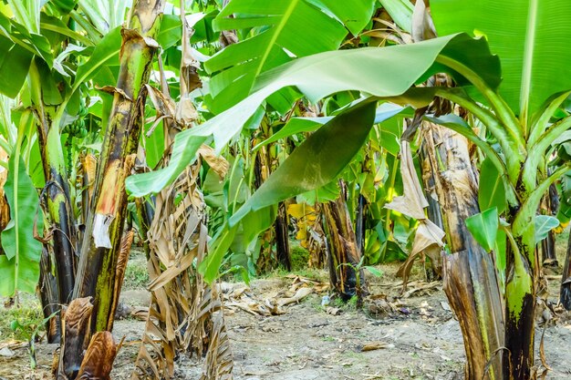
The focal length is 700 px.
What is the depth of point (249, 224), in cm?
341.0
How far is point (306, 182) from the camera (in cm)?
312.6
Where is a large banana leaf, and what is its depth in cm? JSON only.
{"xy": [331, 80], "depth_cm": 252.8}
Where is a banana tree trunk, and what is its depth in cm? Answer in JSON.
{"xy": [56, 193], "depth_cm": 408.5}
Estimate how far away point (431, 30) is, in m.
2.91
